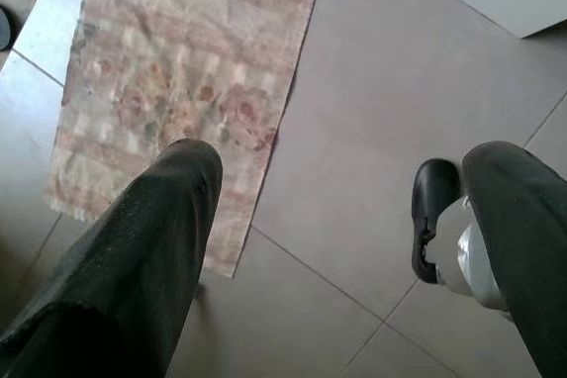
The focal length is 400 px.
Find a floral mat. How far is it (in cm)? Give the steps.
Location: (189, 42)
Endpoints: (75, 37), (287, 95)
Size in the image = sqrt((287 - 75)^2 + (95 - 37)^2) = 220 px
Real size ≈ 38.1 cm
Distance = focal length * real size / size in the image = 400 * 38.1 / 220 = 69.3 cm
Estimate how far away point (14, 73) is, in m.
0.71
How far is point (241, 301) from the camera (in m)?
0.70
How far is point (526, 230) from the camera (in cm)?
7.5
